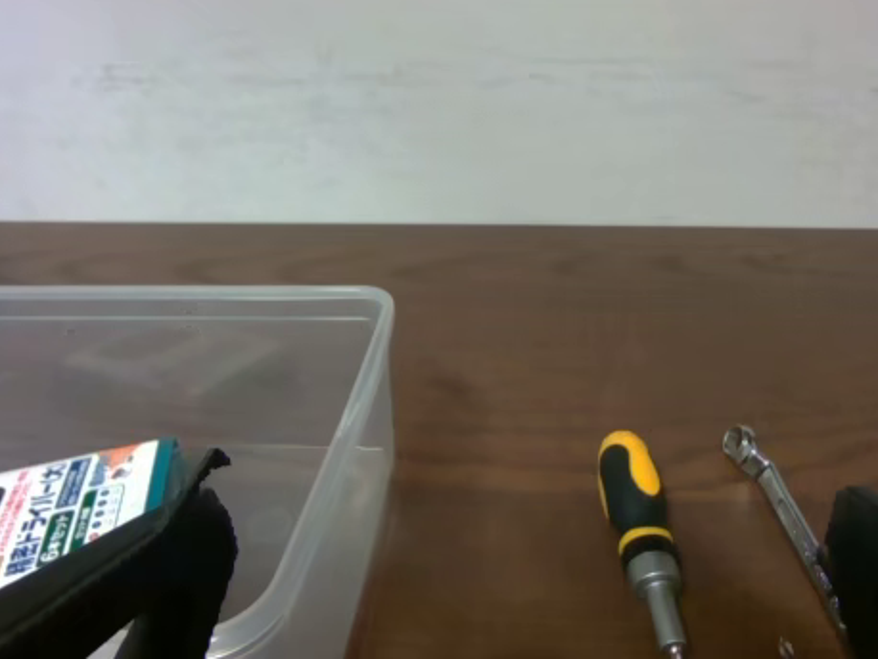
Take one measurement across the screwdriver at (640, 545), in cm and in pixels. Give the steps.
True size ≈ 2.3 cm
Edge pixels: (620, 551), (672, 538)
Apparent size = sqrt((672 - 620)^2 + (551 - 538)^2) = 54 px
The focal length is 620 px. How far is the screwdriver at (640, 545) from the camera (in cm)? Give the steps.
Distance from the camera = focal length * true size / apparent size = 620 * 2.3 / 54 = 26.4 cm
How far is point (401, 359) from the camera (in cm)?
42.2
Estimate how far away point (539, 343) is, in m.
0.437
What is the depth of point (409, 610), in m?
0.265
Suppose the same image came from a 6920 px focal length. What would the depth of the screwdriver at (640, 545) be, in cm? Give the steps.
Distance from the camera = focal length * true size / apparent size = 6920 * 2.3 / 54 = 294.7 cm
